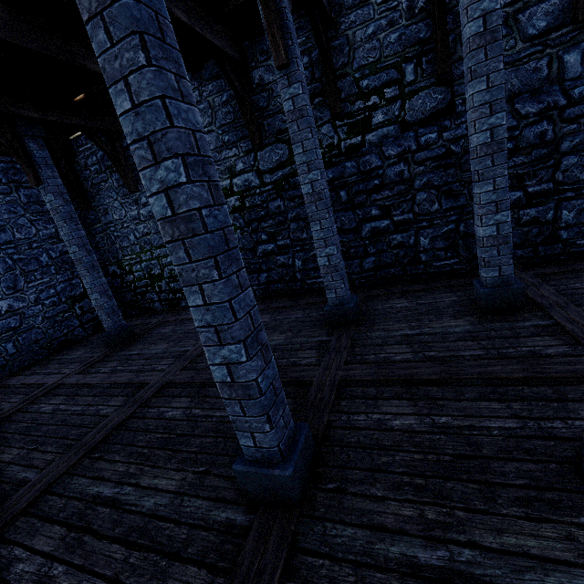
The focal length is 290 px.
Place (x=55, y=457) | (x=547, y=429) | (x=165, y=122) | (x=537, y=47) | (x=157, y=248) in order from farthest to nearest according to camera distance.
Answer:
(x=157, y=248) > (x=537, y=47) > (x=55, y=457) > (x=547, y=429) > (x=165, y=122)

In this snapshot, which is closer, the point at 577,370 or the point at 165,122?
the point at 165,122

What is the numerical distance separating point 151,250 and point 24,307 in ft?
12.0

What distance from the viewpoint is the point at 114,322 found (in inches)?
299

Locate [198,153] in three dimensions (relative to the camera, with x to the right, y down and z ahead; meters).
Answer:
(-0.58, -0.86, 1.82)

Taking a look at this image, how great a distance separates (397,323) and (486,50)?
372 centimetres

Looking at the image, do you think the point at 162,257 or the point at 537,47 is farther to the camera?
the point at 162,257

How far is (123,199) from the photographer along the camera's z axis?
30.3ft

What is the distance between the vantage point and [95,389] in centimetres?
546

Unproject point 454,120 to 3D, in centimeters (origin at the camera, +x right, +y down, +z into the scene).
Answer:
(319, -335, 572)

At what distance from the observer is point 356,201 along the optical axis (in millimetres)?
6547

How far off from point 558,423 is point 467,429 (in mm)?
692

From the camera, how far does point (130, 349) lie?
281 inches

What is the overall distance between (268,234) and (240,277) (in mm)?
6056

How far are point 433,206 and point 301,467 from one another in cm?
560

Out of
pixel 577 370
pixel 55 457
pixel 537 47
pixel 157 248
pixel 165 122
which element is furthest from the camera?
pixel 157 248

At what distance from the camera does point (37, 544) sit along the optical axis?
103 inches

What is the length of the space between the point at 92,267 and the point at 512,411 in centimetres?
852

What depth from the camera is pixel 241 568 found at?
2.00m

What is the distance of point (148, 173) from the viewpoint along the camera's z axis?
1779 millimetres

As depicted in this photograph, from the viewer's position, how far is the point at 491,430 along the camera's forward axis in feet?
8.34

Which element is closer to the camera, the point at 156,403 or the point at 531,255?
the point at 156,403

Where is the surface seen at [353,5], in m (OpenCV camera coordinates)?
(1.21, -5.65, 5.75)
